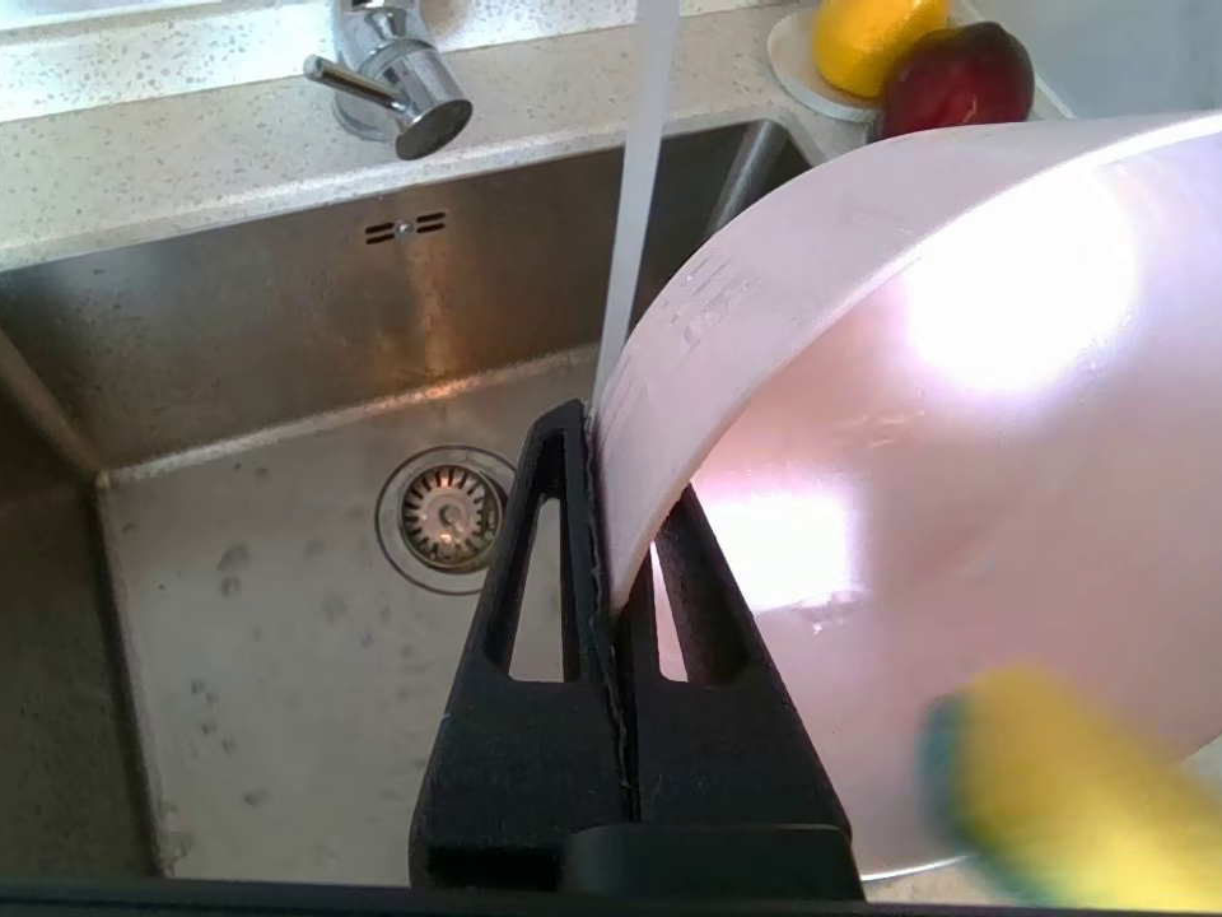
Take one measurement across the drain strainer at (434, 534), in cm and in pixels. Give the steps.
Actual span ≈ 10.3 cm
Edges: (423, 586), (454, 445)
Apparent span = √((454 − 423)² + (586 − 445)²) = 144 px
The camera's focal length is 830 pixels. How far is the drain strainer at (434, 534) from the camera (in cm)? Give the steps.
Distance = focal length × actual span / apparent span = 830 × 10.3 / 144 = 59.4 cm
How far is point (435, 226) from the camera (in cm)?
48.0
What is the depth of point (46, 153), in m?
0.446
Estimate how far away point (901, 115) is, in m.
0.443
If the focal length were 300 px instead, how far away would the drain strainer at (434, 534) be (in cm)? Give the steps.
Distance = focal length × actual span / apparent span = 300 × 10.3 / 144 = 21.5 cm
